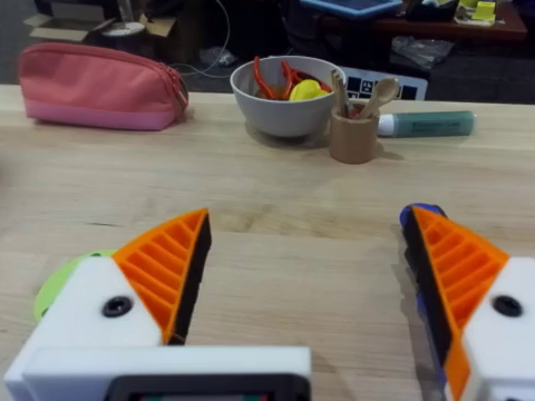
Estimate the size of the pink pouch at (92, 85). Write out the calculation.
True size ≈ 23.7 cm
Endpoints: (19, 78), (188, 96)
Apparent size = sqrt((188 - 19)^2 + (96 - 78)^2) = 170 px
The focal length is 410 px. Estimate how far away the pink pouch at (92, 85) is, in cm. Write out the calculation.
Distance from the camera = focal length * true size / apparent size = 410 * 23.7 / 170 = 57.2 cm
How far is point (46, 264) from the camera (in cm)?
37.5
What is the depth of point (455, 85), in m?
2.68
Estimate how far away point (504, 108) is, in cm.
62.0
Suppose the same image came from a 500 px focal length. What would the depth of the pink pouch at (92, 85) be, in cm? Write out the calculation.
Distance from the camera = focal length * true size / apparent size = 500 * 23.7 / 170 = 69.7 cm
